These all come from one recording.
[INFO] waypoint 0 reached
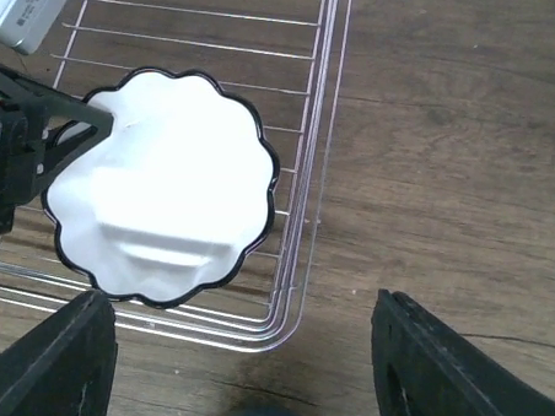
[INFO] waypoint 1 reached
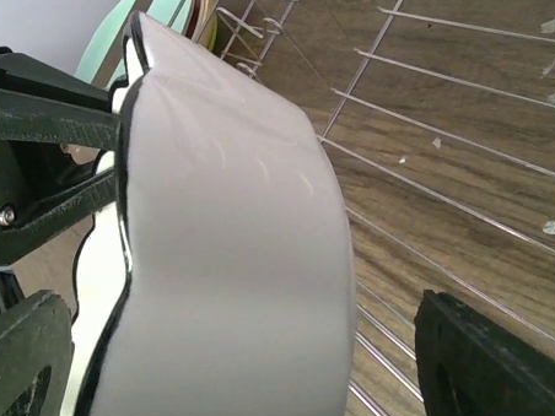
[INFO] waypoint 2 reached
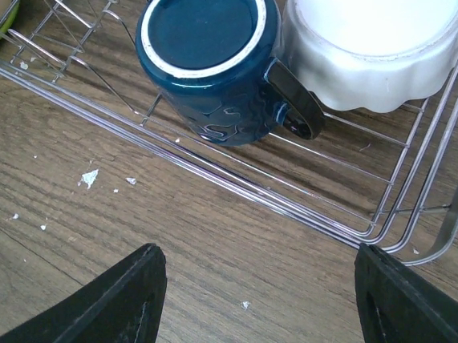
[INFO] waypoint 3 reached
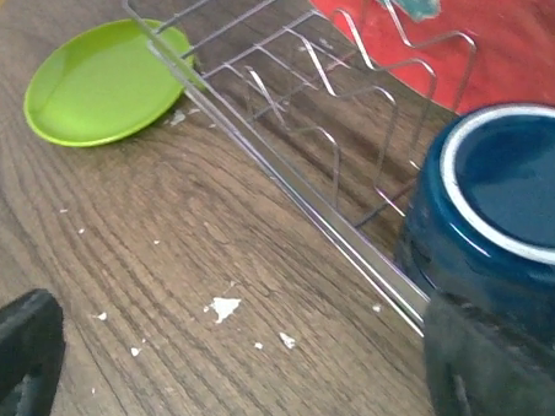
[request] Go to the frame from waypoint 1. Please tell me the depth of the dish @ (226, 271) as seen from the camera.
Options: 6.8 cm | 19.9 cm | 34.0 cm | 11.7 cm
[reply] 6.8 cm
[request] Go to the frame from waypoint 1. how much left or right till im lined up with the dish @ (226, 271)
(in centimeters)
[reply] Left: 0.3 cm.
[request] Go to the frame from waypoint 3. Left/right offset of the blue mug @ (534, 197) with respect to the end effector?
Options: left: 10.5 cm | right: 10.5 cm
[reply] right: 10.5 cm
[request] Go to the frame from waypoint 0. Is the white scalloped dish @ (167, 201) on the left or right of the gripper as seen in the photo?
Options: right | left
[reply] left
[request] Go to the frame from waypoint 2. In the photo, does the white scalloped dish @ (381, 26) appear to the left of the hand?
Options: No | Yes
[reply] No
